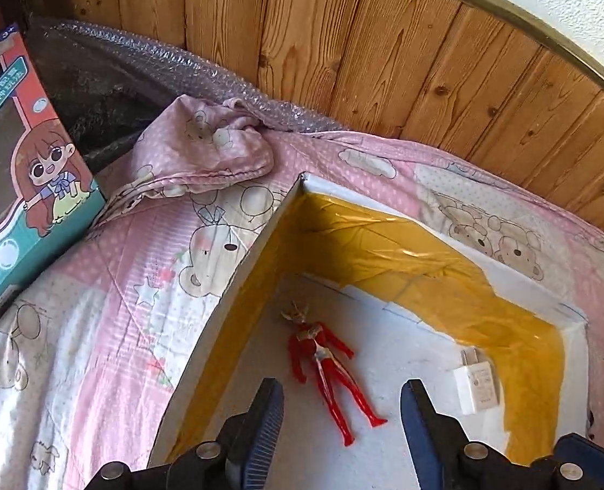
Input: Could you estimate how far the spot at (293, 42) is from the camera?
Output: I'd say 31.5 centimeters.
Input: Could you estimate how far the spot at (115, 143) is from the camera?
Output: I'd say 34.0 centimeters.
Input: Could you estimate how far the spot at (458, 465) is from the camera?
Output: I'd say 6.2 centimeters.
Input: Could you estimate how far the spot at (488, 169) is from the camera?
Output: I'd say 38.7 centimeters.
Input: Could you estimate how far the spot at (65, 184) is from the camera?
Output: I'd say 21.6 centimeters.
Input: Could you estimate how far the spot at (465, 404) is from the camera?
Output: I'd say 23.5 centimeters.
